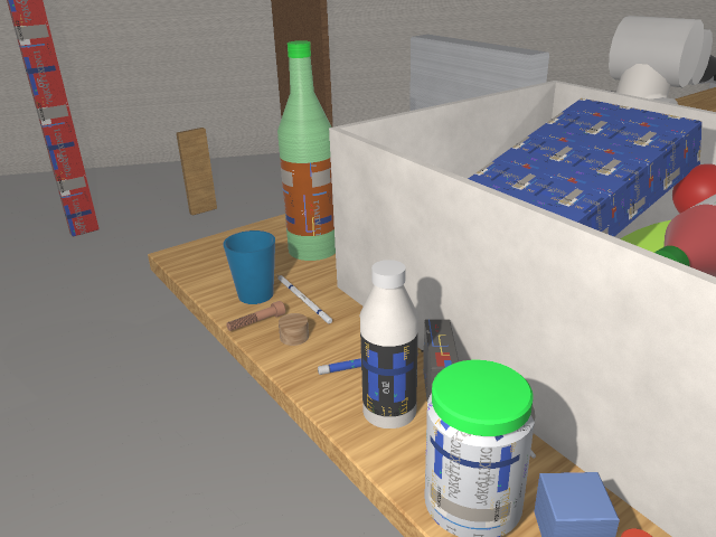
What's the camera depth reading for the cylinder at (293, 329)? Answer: 0.73 m
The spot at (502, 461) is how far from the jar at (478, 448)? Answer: 0.02 m
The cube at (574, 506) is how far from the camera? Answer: 0.47 m
